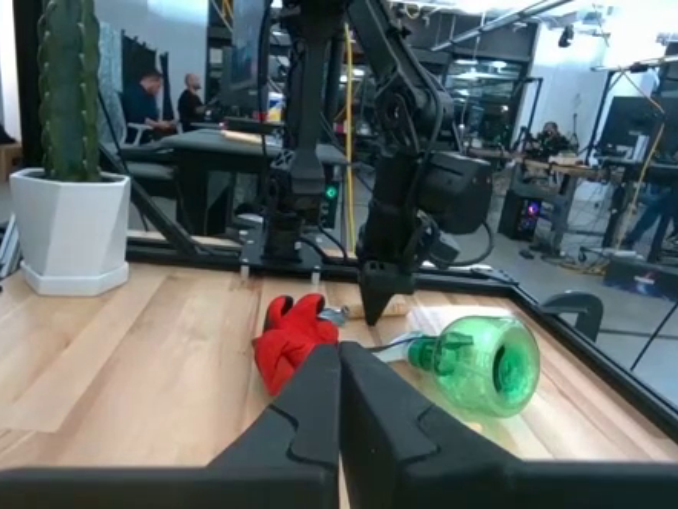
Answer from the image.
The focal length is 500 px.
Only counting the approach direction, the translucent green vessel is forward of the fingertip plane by 274 mm.
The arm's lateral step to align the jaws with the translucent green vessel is 150 mm right.
